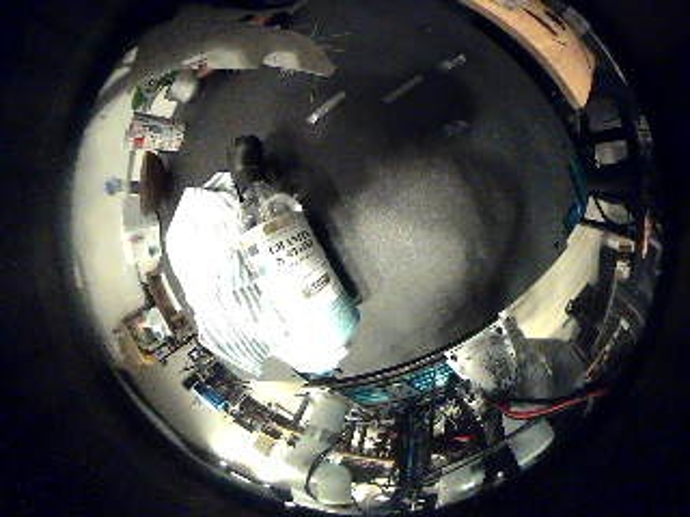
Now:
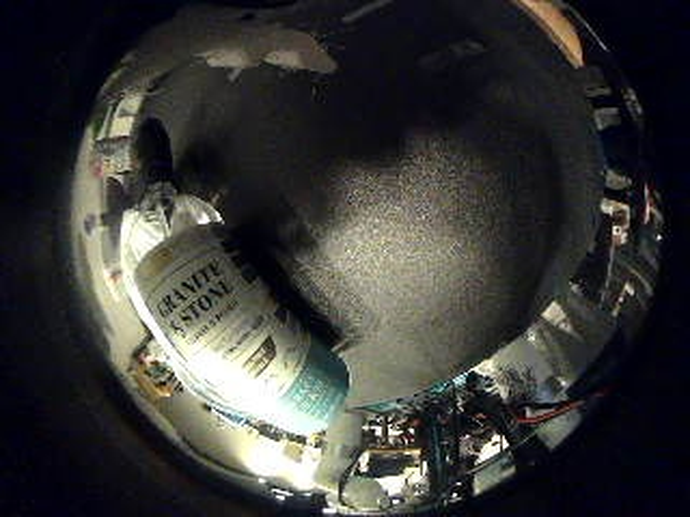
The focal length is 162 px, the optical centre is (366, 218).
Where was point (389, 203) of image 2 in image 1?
[401, 212]
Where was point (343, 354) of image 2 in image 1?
[358, 306]
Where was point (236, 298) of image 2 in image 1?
[315, 249]
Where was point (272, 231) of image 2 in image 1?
[333, 219]
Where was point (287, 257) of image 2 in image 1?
[339, 235]
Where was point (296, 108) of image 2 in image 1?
[358, 153]
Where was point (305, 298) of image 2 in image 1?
[343, 262]
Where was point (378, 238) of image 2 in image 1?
[393, 229]
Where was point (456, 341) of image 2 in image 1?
[435, 311]
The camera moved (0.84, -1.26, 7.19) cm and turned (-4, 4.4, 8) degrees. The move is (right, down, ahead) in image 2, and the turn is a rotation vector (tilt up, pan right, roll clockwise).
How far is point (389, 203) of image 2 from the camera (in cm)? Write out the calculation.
Same point in image 1: (401, 212)
Lens distortion: small
Corrected for the turn = (401, 212) rotated by (4, -4.4, -8) degrees = (386, 197)
Disparity in y = 197 - 203 = -6 px, too small to triangulate
Estimated depth ≈ 7.6 cm
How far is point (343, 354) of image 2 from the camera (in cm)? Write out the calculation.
Same point in image 1: (358, 306)
Lens distortion: too large to triangulate
Estimated depth ≈ 10.2 cm
